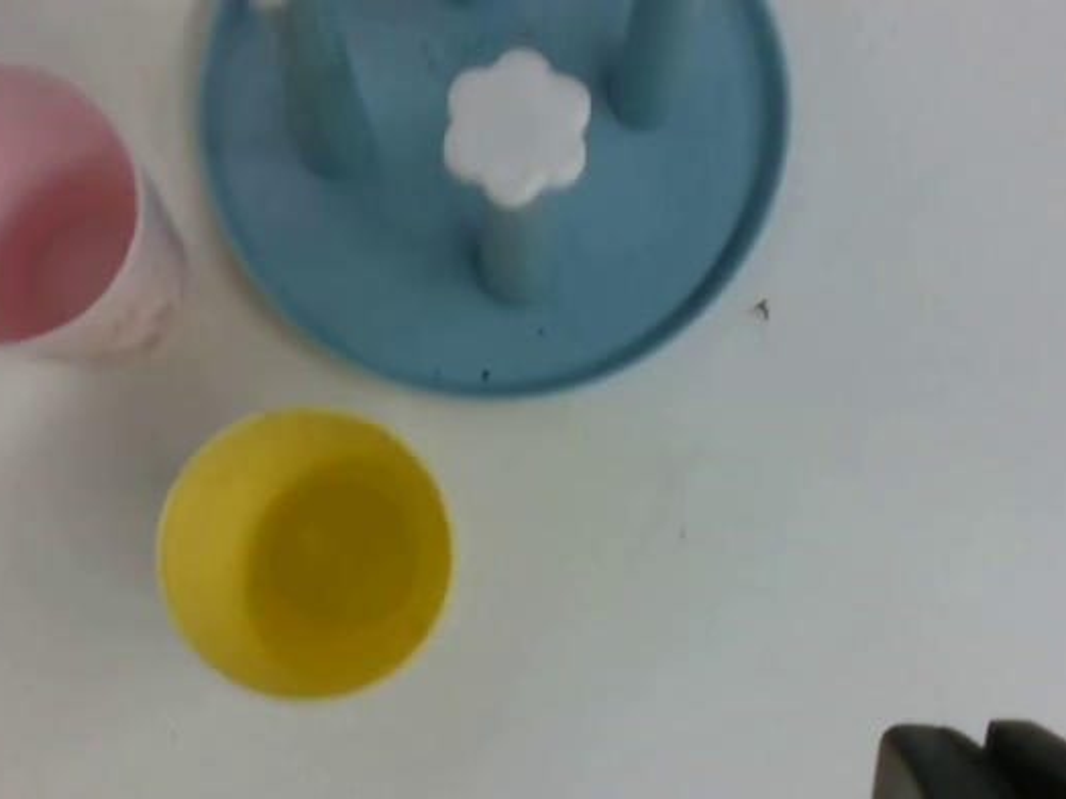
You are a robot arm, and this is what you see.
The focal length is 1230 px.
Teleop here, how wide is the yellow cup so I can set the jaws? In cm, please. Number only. 8.6
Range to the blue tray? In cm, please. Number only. 41.8
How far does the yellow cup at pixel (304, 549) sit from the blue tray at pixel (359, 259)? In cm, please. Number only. 10.0
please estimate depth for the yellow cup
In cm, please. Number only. 40.7
